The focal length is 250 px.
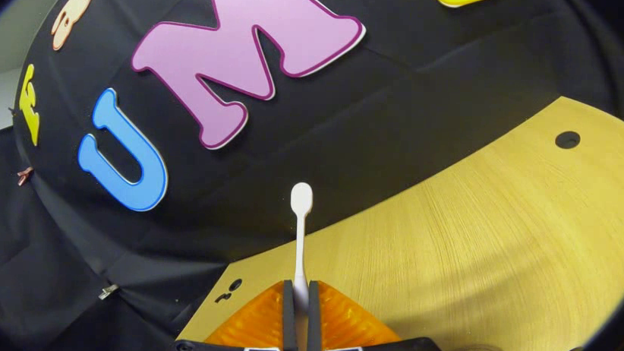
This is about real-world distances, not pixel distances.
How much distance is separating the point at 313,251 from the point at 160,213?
0.432 metres

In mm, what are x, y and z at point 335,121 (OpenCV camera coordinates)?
(41, -106, 417)

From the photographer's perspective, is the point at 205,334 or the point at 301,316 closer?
the point at 301,316

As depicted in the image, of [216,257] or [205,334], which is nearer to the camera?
[205,334]

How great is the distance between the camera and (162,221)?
1.941 ft

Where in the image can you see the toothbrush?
(300, 224)

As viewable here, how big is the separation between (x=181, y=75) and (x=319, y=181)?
36.5 cm

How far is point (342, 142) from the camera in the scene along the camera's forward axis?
1.446 ft

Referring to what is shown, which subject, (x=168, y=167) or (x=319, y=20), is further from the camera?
(x=168, y=167)

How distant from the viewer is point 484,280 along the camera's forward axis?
0.677 ft

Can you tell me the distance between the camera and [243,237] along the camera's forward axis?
61.8 cm

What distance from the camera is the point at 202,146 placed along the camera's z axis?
46.0 centimetres

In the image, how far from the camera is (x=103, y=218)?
2.013 ft

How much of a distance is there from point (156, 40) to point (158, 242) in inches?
25.93

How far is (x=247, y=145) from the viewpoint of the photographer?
0.456 m

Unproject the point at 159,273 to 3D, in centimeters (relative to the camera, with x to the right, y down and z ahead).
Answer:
(-57.3, 42.7, 72.4)

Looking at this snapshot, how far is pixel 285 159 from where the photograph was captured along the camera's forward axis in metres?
0.471

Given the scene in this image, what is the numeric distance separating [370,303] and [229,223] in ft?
1.375
